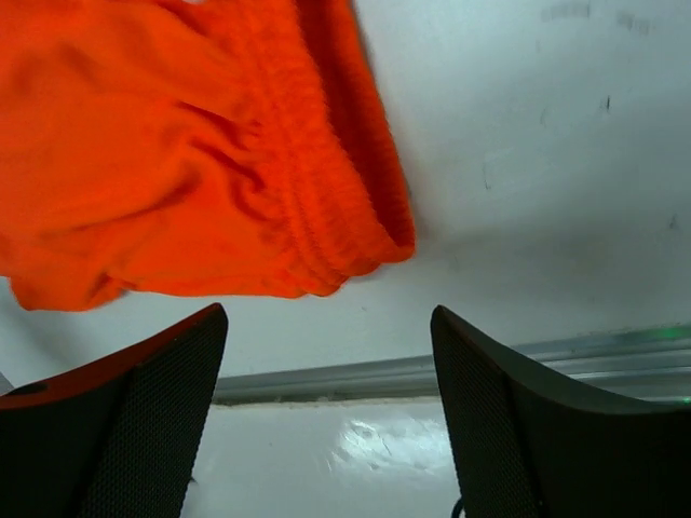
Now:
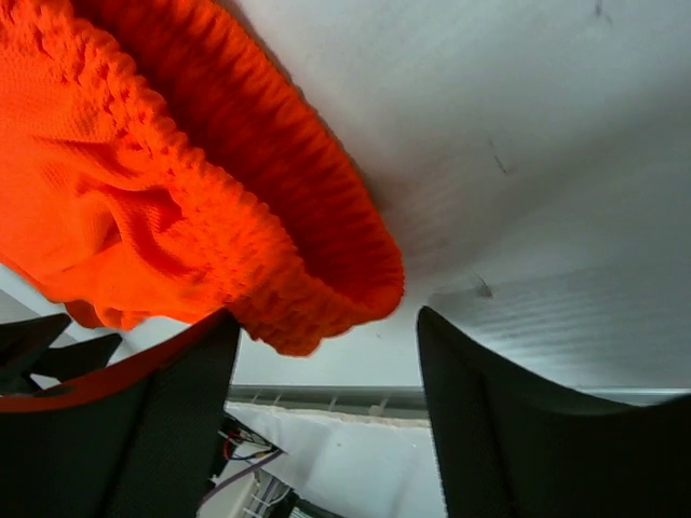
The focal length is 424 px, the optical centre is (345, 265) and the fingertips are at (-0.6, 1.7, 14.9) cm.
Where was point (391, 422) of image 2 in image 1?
[340, 404]
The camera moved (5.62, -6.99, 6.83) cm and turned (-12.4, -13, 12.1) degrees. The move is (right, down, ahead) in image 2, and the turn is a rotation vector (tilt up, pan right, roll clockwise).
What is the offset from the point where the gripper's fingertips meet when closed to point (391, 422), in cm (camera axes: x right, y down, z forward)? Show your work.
Same point in image 1: (340, 404)
Lens distortion: small
Corrected for the turn = (340, 404) rotated by (12.4, 13, -12.1) degrees = (455, 298)
Shift in y = 298 - 422 = -124 px
Pixels from centre = 298 - 265 = 33 px
Depth = (focal length · move down - pixels from centre · move ahead) / shift = (424 · (-6.99) - 33 · 6.83) / (-124) = (-2963.76 - 225.39) / (-124) = -3189.15 / (-124) = 25.7 cm
Right of the camera = (x - centre x) · depth / focal length = (391 - 345) · 25.7 / 424 = 2.8 cm
Down from the camera = (y - centre y) · depth / focal length = (422 - 265) · 25.7 / 424 = 9.5 cm
From the fingertips = (right, down, depth) - fingertips = (2.8, 9.5, 25.7) - (-0.6, 1.7, 14.9) = (3.4, 7.8, 10.8) cm
Between the fingers? no
